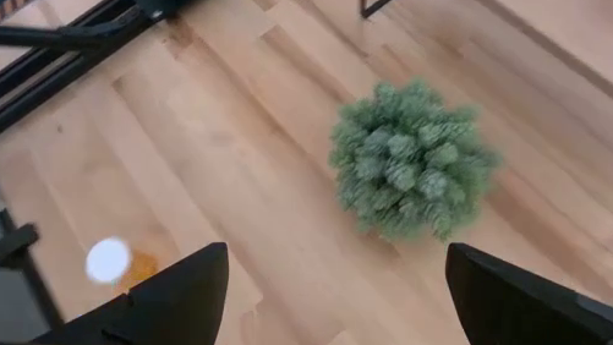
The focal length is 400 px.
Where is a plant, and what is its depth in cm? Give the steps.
Pixel: (412, 160)
Edge pixels: (333, 127), (479, 198)
Span in pixels = sqrt((479 - 333)^2 + (198 - 127)^2) = 162 px
Actual span ≈ 14.0 cm
Distance = focal length * actual span / span in pixels = 400 * 14.0 / 162 = 34.6 cm
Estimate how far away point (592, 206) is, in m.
0.418
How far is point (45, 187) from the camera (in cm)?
51.2
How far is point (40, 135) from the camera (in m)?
0.540
